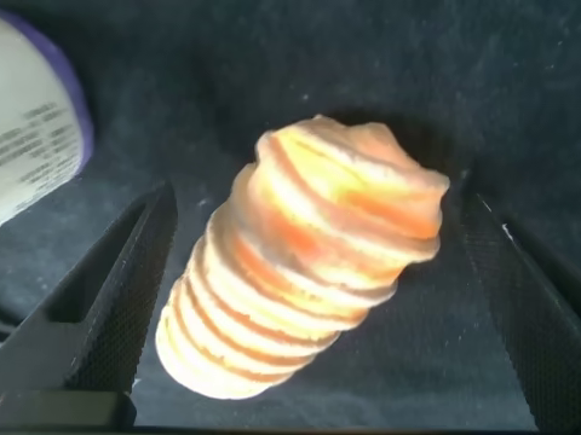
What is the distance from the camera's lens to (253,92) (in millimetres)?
124

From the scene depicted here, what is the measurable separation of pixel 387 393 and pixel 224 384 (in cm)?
8.9

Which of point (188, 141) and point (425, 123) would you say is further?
point (188, 141)

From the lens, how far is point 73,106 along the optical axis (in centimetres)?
13.6

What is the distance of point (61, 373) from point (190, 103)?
0.093 meters

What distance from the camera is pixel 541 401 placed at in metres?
0.087

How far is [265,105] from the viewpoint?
0.126m

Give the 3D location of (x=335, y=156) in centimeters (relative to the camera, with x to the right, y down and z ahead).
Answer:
(1.2, -1.5, 10.0)

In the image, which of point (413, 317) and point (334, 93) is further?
point (413, 317)

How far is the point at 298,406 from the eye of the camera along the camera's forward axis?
22.8cm

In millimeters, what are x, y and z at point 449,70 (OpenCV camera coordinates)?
(43, -40, 107)

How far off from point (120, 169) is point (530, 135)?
143 mm

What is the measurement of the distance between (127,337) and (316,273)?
0.168 feet

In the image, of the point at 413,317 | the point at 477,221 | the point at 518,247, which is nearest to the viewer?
the point at 518,247

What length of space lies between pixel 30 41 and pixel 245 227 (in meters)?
0.094

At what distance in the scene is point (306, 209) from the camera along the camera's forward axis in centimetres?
10.3

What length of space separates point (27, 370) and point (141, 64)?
3.89 inches

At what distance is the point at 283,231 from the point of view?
110mm

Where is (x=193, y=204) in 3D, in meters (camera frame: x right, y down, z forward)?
(-0.039, -0.005, 0.158)

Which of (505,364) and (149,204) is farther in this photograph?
(505,364)

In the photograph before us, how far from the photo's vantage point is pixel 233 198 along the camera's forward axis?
12.3cm

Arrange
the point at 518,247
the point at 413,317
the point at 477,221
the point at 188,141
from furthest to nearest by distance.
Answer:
the point at 413,317
the point at 188,141
the point at 477,221
the point at 518,247

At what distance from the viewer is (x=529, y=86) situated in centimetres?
10.4
